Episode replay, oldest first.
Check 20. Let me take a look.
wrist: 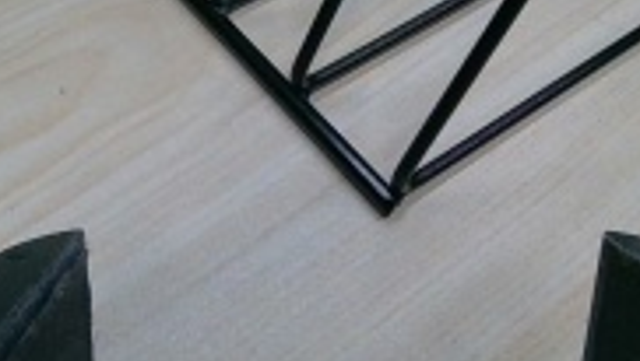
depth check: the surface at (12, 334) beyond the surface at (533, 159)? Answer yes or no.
no
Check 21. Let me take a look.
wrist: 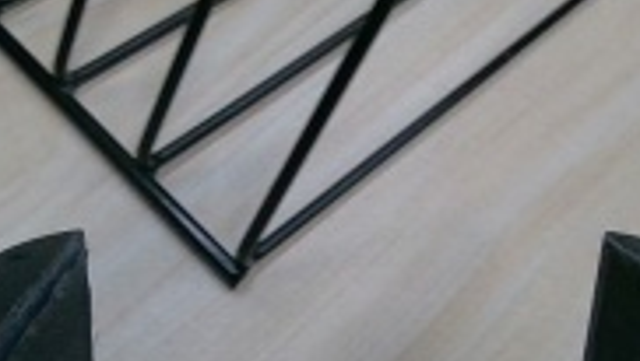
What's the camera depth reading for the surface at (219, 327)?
0.159 meters
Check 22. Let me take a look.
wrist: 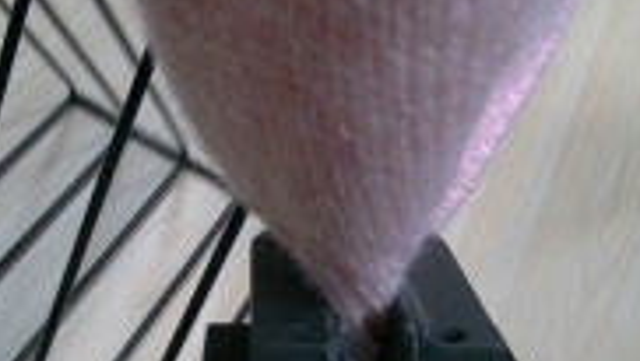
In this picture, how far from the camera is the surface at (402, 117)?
0.075 meters
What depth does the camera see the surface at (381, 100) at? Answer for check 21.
0.198 meters
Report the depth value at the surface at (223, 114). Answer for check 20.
0.169 meters
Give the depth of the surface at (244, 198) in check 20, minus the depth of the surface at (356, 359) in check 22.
0.064 meters
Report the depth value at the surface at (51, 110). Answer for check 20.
0.166 meters
